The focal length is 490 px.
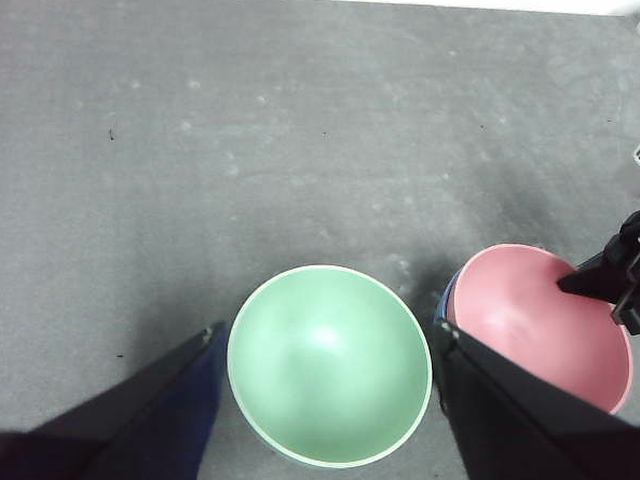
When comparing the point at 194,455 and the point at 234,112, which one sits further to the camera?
the point at 234,112

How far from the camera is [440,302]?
0.426m

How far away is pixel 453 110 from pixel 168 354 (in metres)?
0.644

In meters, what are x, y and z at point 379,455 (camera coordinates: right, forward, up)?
(0.038, 0.316, -0.139)

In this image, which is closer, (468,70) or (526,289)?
(526,289)

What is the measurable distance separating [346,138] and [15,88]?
372 millimetres

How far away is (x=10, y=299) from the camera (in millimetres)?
406

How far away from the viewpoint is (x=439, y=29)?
800mm

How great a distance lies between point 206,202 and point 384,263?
19.3cm

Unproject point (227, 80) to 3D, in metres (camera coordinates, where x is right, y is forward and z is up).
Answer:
(-0.117, 0.622, 0.202)

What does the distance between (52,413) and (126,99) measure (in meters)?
0.353

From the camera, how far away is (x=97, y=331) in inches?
15.91

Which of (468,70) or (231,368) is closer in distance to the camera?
(231,368)

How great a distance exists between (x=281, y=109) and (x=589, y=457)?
1.911ft

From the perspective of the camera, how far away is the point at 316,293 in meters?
0.408

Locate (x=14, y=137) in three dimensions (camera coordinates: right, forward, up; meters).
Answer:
(-0.308, 0.504, 0.104)

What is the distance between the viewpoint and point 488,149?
0.643m

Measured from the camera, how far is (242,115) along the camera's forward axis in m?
0.590

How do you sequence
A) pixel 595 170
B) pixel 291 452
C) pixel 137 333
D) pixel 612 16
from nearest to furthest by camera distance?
1. pixel 291 452
2. pixel 137 333
3. pixel 595 170
4. pixel 612 16

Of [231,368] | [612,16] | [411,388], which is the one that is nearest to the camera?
[231,368]

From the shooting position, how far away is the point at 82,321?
40.7 centimetres

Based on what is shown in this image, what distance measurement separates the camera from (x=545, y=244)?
0.562 m

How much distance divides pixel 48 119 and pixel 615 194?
2.260 feet
